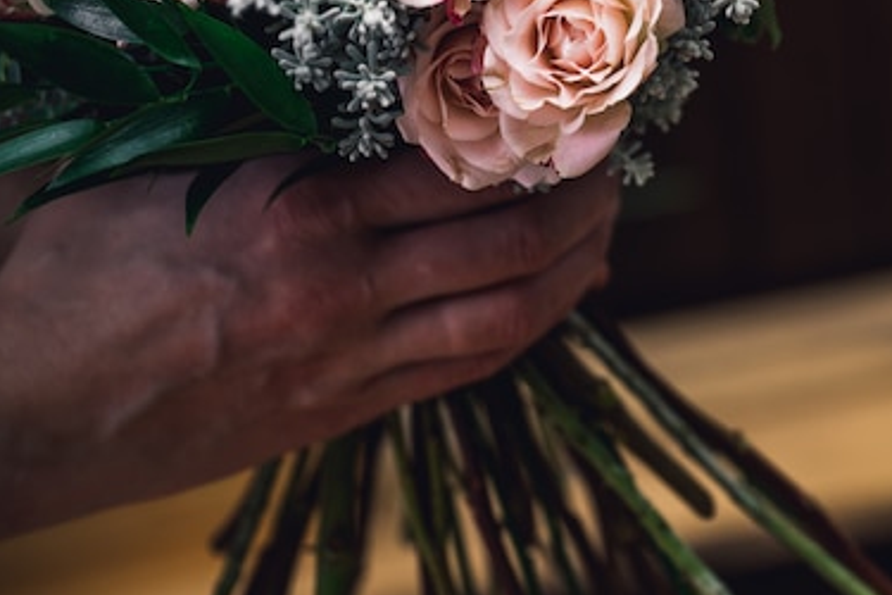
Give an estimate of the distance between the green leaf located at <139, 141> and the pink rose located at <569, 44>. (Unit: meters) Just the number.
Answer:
0.116
